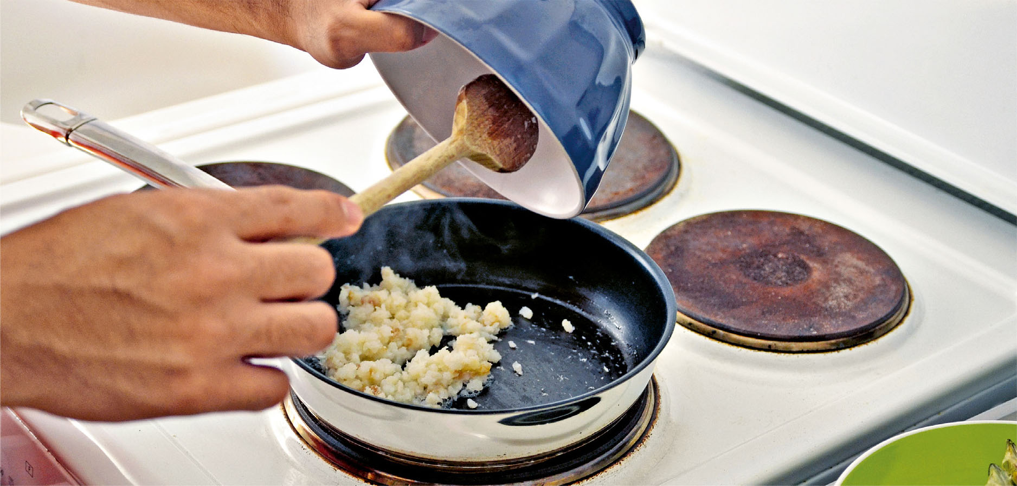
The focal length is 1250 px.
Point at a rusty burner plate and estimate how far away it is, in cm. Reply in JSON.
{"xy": [613, 193], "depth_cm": 79.5}
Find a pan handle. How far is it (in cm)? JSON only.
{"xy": [115, 146], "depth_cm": 62.0}
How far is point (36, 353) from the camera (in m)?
0.453
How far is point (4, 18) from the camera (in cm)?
97.3
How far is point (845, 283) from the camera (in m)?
0.716
